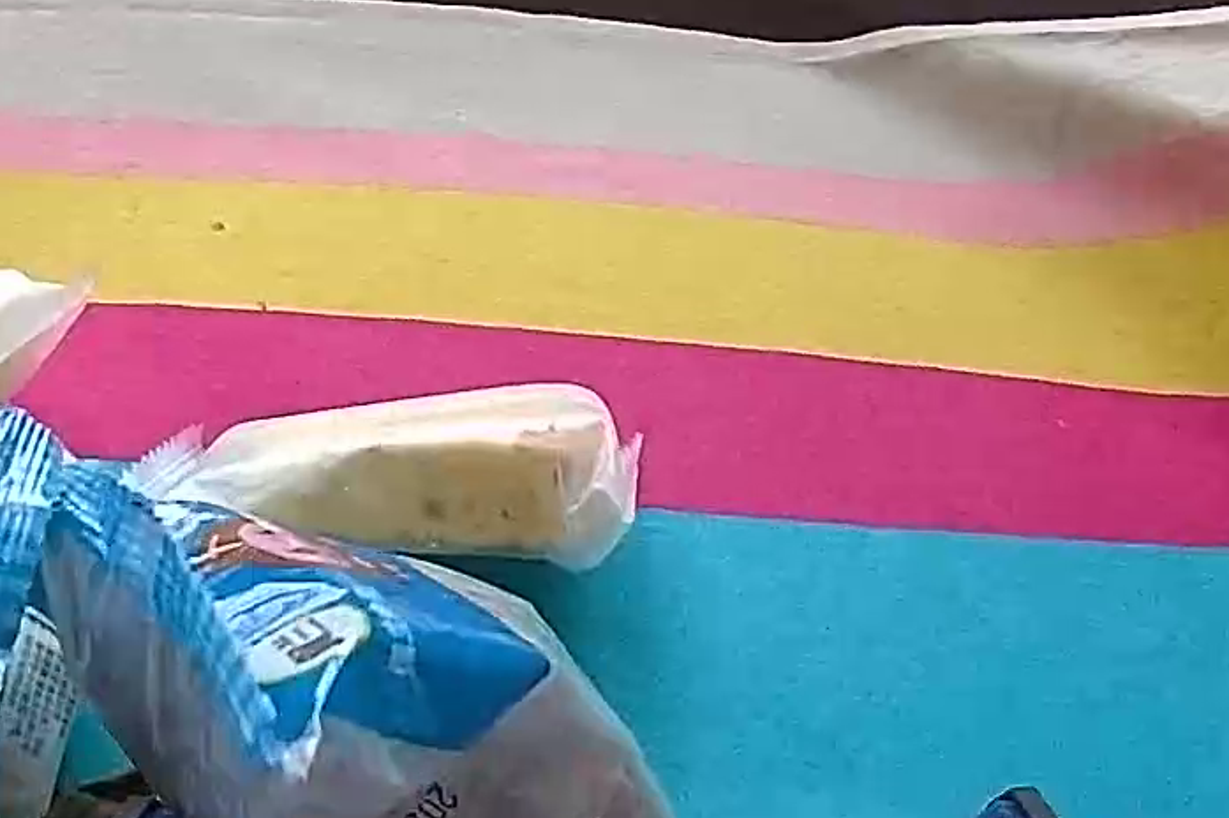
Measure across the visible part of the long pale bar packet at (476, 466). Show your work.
True size ≈ 7.0 cm
Opposite edges: (212, 442), (637, 482)
Size in pixels = √((637 − 212)² + (482 − 442)²) = 427 px
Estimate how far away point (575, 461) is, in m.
0.15
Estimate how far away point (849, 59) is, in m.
0.28
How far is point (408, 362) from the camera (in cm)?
21.0
